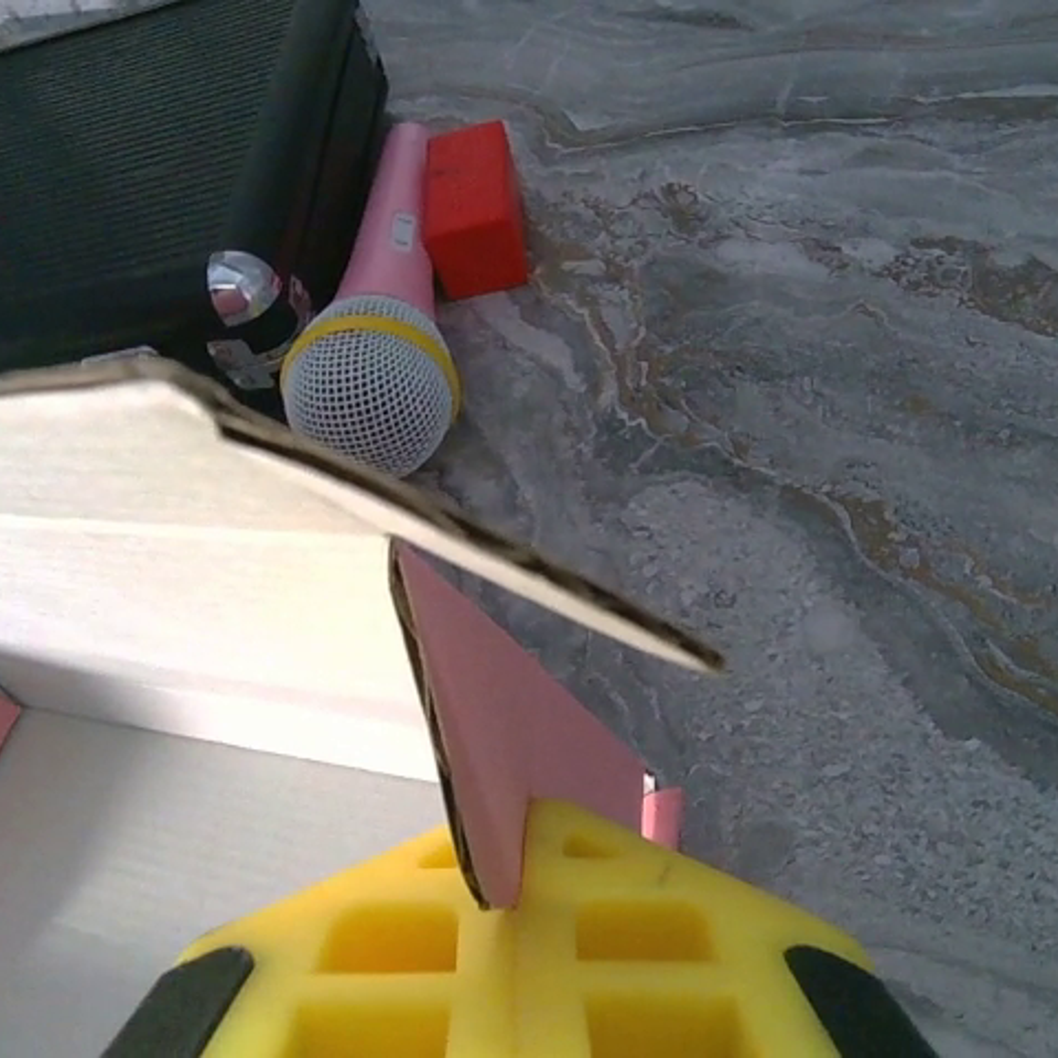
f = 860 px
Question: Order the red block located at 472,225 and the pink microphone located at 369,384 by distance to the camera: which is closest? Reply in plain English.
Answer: In the depth comparison of the red block located at 472,225 and the pink microphone located at 369,384, the closer one is the pink microphone.

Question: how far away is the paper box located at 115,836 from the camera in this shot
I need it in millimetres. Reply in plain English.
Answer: The estimated depth of the paper box located at 115,836 from the camera is 226 millimetres.

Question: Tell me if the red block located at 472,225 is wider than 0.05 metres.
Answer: no

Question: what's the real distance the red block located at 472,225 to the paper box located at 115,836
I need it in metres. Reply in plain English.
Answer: A straight line from the red block located at 472,225 to the paper box located at 115,836 would be 0.212 metres long.

